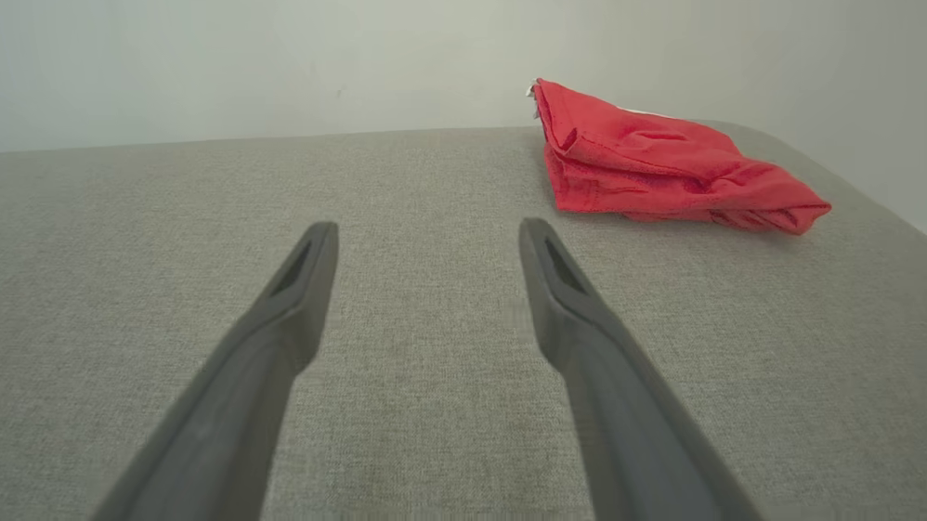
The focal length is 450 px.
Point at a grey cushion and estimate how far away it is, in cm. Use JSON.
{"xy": [61, 268], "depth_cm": 27.1}
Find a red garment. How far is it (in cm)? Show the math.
Pixel: (648, 166)
Edges: (547, 143), (814, 219)
Apparent size = √((814 - 547)² + (219 - 143)²) = 278 px
Physical size ≈ 16.2 cm
Distance = focal length · physical size / apparent size = 450 · 16.2 / 278 = 26.2 cm
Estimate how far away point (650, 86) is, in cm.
60.1
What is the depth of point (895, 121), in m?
0.618
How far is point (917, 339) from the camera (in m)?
0.215
